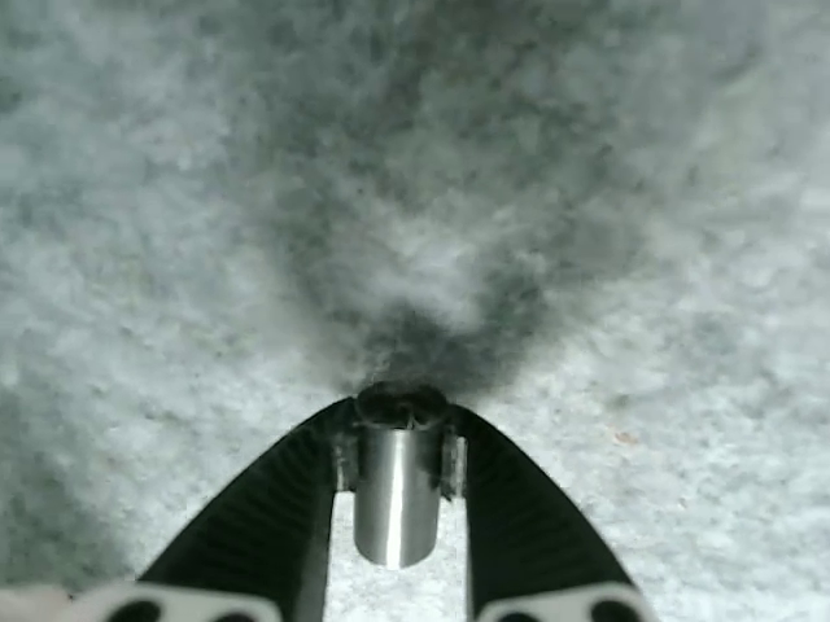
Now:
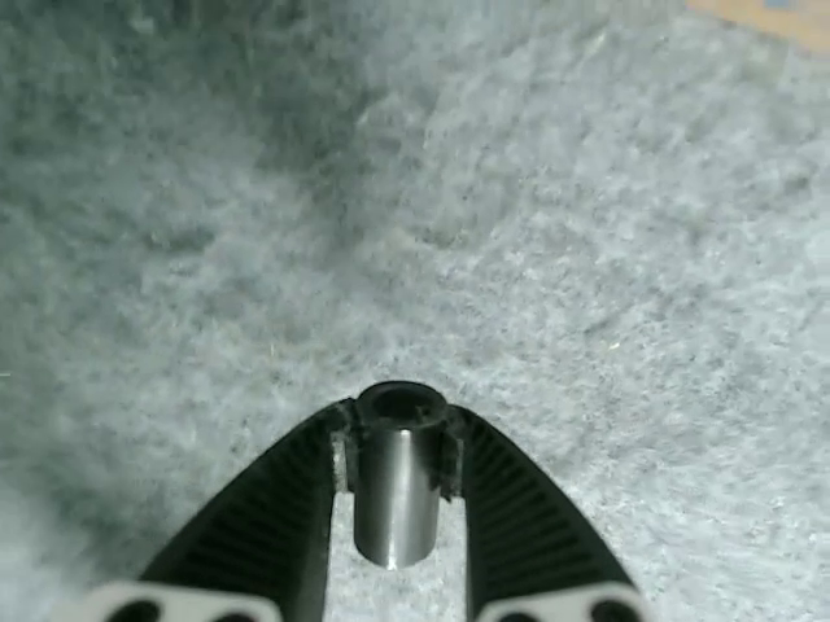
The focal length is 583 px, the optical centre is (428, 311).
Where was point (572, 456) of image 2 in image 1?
hidden
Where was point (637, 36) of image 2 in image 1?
out of view
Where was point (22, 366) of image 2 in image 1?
out of view
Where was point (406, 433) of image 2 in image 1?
moved
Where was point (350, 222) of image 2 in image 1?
[272, 125]
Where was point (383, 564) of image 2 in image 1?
moved
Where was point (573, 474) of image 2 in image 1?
hidden
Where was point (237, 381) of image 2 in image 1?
[101, 311]
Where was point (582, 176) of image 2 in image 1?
[713, 146]
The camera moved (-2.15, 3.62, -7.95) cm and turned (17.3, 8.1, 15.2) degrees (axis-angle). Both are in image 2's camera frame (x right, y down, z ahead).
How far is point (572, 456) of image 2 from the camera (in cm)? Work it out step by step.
In image 1: hidden, so can't triangulate
Estimated depth ~ 20.6 cm
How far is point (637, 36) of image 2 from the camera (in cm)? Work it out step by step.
In image 1: out of view, so can't triangulate
Estimated depth ~ 17.2 cm
